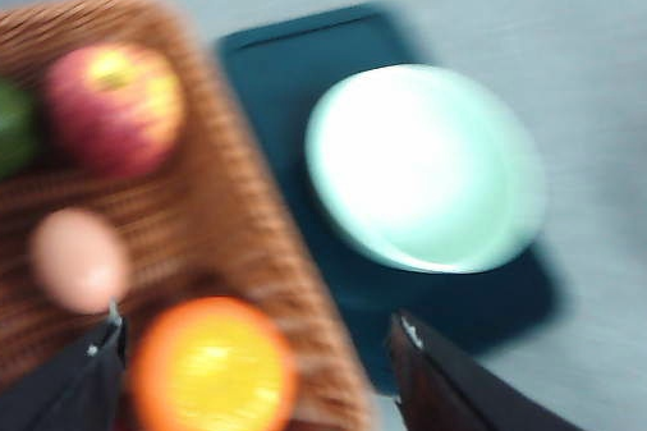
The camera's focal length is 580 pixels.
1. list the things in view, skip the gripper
basket, apple, egg, orange fruit, green round item, pale green bowl, dark teal tray
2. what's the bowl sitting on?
a dark teal tray
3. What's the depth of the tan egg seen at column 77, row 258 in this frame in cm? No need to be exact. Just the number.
30
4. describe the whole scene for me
A brown wicker basket on the left holds an apple, an egg, an orange fruit and part of something green. To its right, a pale green bowl sits on a dark teal tray on a grayish-blue surface. The image is blurry, and two dark gripper fingers poke in from the bottom.
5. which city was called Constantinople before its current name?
Istanbul was formerly called Constantinople.
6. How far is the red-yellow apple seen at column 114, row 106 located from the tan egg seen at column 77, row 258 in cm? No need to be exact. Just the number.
8
